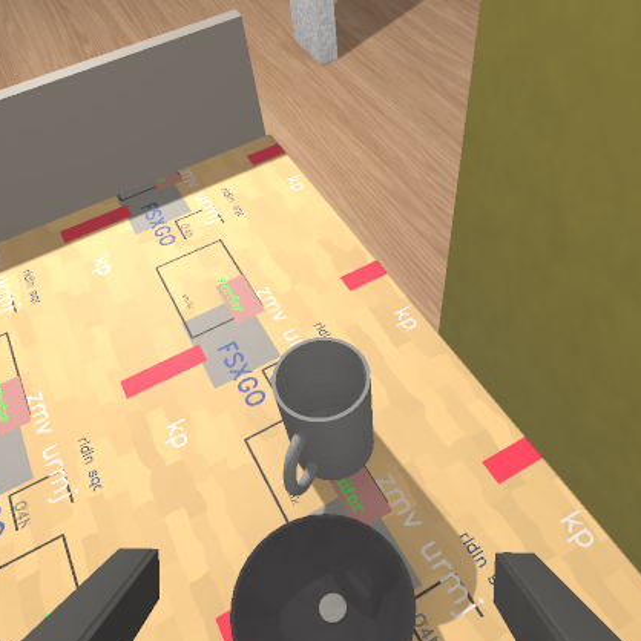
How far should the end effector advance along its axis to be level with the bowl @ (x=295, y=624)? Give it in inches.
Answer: 11.5 inches
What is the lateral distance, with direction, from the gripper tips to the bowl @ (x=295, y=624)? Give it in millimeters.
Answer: 27 millimeters to the left
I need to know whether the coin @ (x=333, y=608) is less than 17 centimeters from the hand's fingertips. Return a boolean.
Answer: false
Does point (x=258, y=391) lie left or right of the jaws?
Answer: left
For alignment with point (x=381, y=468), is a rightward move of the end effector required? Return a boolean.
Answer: true
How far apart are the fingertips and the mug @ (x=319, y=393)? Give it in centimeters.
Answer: 38.0 centimeters
